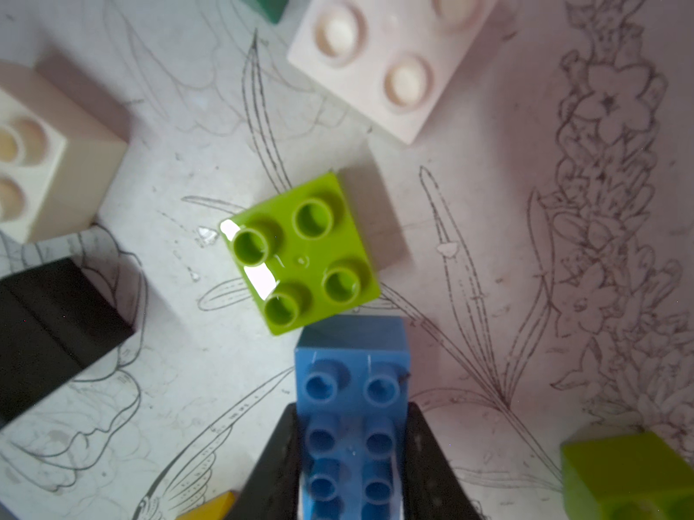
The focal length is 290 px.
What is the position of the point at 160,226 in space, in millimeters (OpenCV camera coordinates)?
(-59, -10, 93)

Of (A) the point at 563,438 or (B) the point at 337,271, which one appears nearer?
(B) the point at 337,271

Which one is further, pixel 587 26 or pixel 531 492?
pixel 531 492

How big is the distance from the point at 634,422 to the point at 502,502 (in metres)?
0.055

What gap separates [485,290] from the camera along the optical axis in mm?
92

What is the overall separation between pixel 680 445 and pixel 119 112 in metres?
0.209

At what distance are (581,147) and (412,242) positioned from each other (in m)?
0.051

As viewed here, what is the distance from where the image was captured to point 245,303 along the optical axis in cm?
9.9

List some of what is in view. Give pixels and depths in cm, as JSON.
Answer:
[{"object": "long blue brick", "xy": [351, 404], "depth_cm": 8.2}]

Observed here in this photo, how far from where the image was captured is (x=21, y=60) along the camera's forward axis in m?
0.082

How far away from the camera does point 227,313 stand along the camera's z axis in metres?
0.100

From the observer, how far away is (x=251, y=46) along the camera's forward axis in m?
0.078

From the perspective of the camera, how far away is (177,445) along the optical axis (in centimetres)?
11.8

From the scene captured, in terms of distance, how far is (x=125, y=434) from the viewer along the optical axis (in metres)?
0.118

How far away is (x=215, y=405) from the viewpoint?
0.111 m

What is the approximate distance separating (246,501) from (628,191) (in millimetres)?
120

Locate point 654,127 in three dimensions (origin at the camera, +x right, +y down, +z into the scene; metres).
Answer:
(0.082, -0.033, 0.076)
